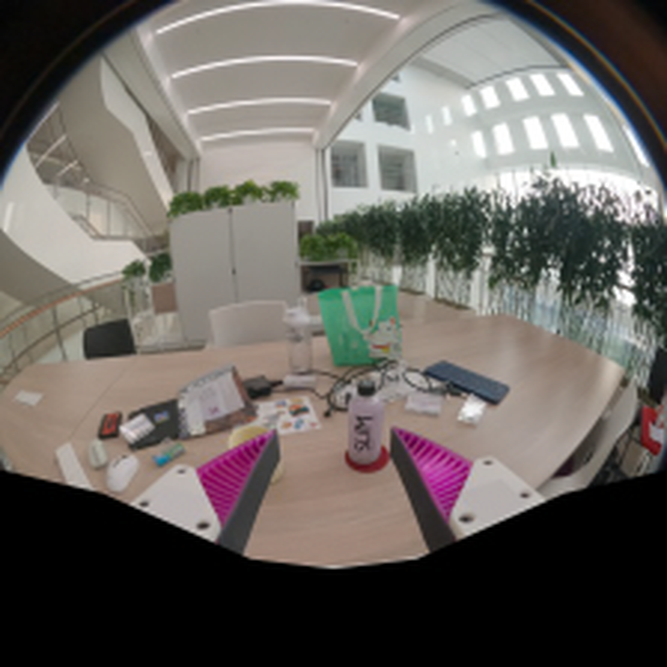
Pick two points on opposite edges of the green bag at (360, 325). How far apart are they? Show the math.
Real size ≈ 23.9 cm
Opposite edges: (326, 330), (397, 320)
Size in pixels = √((397 − 326)² + (330 − 320)²) = 72 px
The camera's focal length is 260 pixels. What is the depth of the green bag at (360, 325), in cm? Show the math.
Distance = focal length × real size / size in pixels = 260 × 23.9 / 72 = 86.3 cm
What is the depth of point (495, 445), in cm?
45.5
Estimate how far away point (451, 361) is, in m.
0.881
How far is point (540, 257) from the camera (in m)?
1.884
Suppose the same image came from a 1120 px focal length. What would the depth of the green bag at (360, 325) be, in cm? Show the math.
Distance = focal length × real size / size in pixels = 1120 × 23.9 / 72 = 371.8 cm
